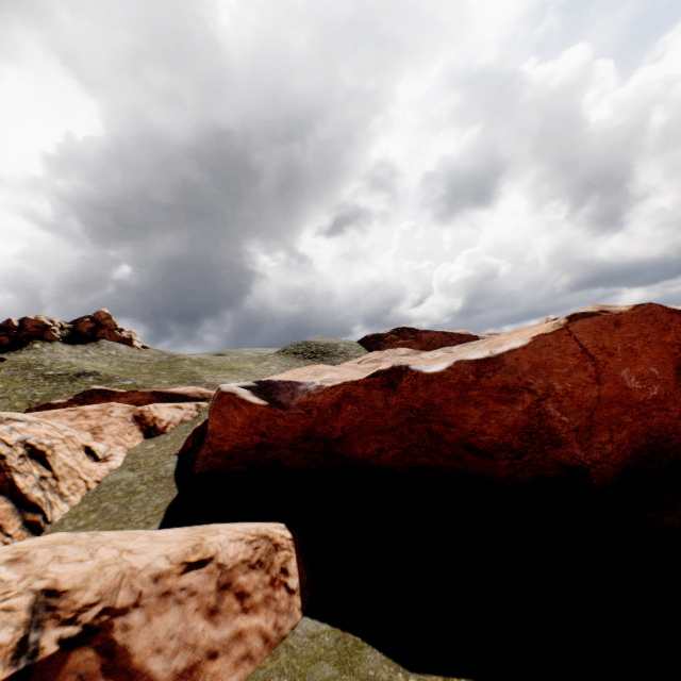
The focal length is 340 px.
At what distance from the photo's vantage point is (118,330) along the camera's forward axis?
6994cm

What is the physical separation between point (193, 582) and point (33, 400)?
41.0m

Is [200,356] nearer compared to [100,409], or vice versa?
[100,409]

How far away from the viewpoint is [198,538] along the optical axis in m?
12.0

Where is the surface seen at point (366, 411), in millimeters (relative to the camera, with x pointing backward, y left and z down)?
(-18516, -1418, 3848)

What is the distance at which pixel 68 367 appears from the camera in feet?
163

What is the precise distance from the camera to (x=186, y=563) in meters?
11.0

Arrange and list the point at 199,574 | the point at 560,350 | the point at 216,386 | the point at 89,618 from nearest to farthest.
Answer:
the point at 89,618, the point at 199,574, the point at 560,350, the point at 216,386

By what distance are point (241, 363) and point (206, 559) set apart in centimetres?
5123

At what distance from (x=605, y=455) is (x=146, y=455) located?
1119 inches

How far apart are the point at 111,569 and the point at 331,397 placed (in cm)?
1097

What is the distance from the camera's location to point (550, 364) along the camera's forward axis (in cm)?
1558

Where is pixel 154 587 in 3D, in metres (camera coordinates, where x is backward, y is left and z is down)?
(-10.09, 5.50, 7.33)

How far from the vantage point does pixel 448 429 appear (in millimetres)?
17406

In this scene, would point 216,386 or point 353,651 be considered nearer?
point 353,651

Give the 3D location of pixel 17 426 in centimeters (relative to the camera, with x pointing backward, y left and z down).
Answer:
(-1908, 1809, 480)

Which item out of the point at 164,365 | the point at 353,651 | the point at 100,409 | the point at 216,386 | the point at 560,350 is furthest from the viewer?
the point at 164,365

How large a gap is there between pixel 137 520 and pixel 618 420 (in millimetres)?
23987

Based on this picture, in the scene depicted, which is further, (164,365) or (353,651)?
(164,365)

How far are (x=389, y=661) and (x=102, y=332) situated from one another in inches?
2995

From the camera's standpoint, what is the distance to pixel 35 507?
1662 cm

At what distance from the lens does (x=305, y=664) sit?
9641 mm

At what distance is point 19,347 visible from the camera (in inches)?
2194
